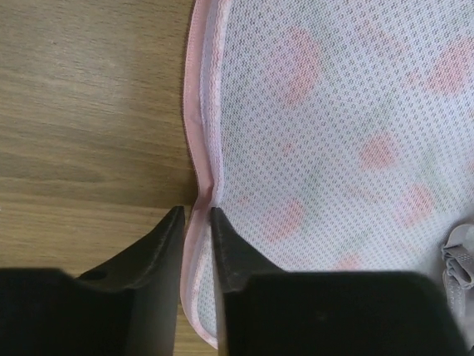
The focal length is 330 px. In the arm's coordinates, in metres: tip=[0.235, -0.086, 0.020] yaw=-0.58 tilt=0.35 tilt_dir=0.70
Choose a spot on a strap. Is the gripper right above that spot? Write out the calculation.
Strap: at (458, 276)
Spot straight below the gripper: (195, 206)
Error right in the picture ≈ 0.143 m
Error up in the picture ≈ -0.047 m
Picture right, in the arm's axes = (cos(yaw), sin(yaw)) = (cos(-0.58), sin(-0.58)) = (0.836, -0.548)
Picture up, in the arm's axes = (-sin(yaw), cos(yaw)) = (0.548, 0.836)
Move = error right * picture right + error up * picture up = 0.143 * (0.836, -0.548) + (-0.047) * (0.548, 0.836) = (0.094, -0.118) m
Target = tip + move = (0.235, -0.086) + (0.094, -0.118) = (0.329, -0.204) m
Length of the move = sqrt(0.094^2 + (-0.118)^2) = 0.151 m
Lined up (within 0.02 m)? 0.151 >= 0.02, so no
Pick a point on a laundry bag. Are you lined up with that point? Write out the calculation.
Laundry bag: at (329, 79)
Spot straight below the gripper: (195, 206)
Error right in the picture ≈ 0.054 m
Error up in the picture ≈ 0.059 m
Picture right, in the arm's axes = (cos(yaw), sin(yaw)) = (cos(-0.58), sin(-0.58)) = (0.836, -0.548)
Picture up, in the arm's axes = (-sin(yaw), cos(yaw)) = (0.548, 0.836)
Move = error right * picture right + error up * picture up = 0.054 * (0.836, -0.548) + 0.059 * (0.548, 0.836) = (0.077, 0.020) m
Target = tip + move = (0.235, -0.086) + (0.077, 0.020) = (0.312, -0.066) m
Length of the move = sqrt(0.077^2 + 0.020^2) = 0.080 m
Lined up (within 0.02 m)? 0.080 >= 0.02, so no
